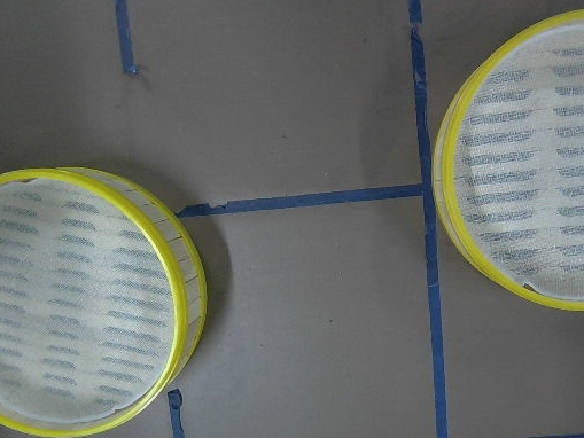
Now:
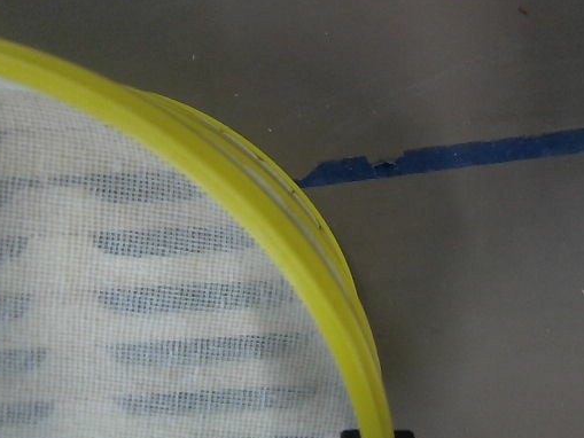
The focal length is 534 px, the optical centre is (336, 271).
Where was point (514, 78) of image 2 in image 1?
[280, 168]
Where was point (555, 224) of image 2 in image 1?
[304, 240]
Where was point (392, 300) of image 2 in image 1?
[223, 275]
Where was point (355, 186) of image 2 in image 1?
[203, 217]
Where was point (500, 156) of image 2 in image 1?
[275, 205]
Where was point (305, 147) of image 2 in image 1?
[179, 198]
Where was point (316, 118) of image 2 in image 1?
[184, 184]
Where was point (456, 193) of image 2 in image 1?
[253, 223]
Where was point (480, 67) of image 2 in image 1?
[263, 162]
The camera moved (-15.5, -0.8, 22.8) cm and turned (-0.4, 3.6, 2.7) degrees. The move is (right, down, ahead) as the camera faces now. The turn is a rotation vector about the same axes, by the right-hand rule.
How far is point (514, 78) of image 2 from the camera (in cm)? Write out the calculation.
Match in image 1: (280, 168)
Lens distortion: small
Corrected for the turn = (280, 168) rotated by (0.4, -3.6, -2.7) degrees = (241, 167)
Parallax in x = 241 - 514 = -273 px
Pixels from centre = 241 - 336 = -95 px
Depth = (focal length * move right - pixels from centre * move ahead) / parallax = (534 * (-15.5) - (-95) * 22.8) / (-273) = (-8277 - (-2166)) / (-273) = -6111 / (-273) = 22.4 cm
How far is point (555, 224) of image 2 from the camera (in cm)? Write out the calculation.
Match in image 1: (304, 240)
Lens distortion: small
Corrected for the turn = (304, 240) rotated by (0.4, -3.6, -2.7) degrees = (269, 238)
Parallax in x = 269 - 555 = -286 px
Pixels from centre = 269 - 336 = -67 px
Depth = (focal length * move right - pixels from centre * move ahead) / parallax = (534 * (-15.5) - (-67) * 22.8) / (-286) = (-8277 - (-1527.6)) / (-286) = -6749.4 / (-286) = 23.6 cm
